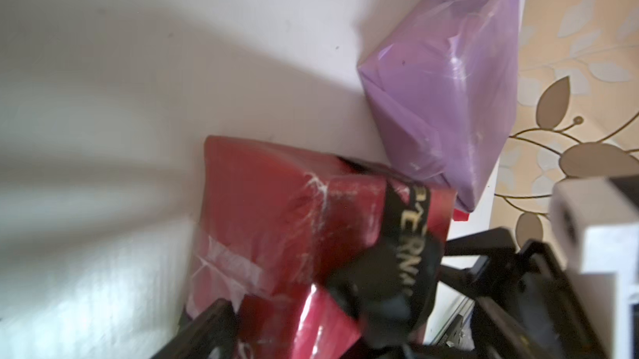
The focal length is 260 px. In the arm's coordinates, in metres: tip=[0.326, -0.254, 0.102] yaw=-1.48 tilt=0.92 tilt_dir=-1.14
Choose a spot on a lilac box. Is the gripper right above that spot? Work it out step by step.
Lilac box: pixel (438, 85)
Where the gripper would land: (341, 303)
Gap right in the image ~ 0.097 m
Gap up in the image ~ 0.082 m
Image right, in the arm's axes = (cos(yaw), sin(yaw)) = (cos(-1.48), sin(-1.48)) = (0.091, -0.996)
Image up, in the arm's axes = (-sin(yaw), cos(yaw)) = (0.996, 0.091)
Move = gap right * image right + gap up * image up = 0.097 * (0.091, -0.996) + 0.082 * (0.996, 0.091) = (0.090, -0.089) m
Goal = tip + move = (0.326, -0.254) + (0.090, -0.089) = (0.416, -0.343) m
Length of the move = sqrt(0.090**2 + (-0.089)**2) = 0.127 m
Lined up (within 0.02 m)? 0.127 >= 0.02, so no
